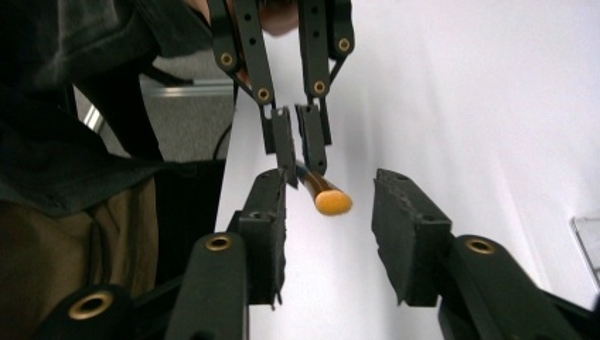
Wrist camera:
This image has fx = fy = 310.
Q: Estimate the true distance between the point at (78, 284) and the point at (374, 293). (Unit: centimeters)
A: 27.0 cm
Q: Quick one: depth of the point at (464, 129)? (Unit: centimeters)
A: 30.0 cm
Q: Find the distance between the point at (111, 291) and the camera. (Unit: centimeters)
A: 6.1 cm
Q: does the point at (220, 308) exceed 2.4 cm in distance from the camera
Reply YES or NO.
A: YES
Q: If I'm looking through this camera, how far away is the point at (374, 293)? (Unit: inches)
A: 9.1 in
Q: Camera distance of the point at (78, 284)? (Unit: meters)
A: 0.287 m
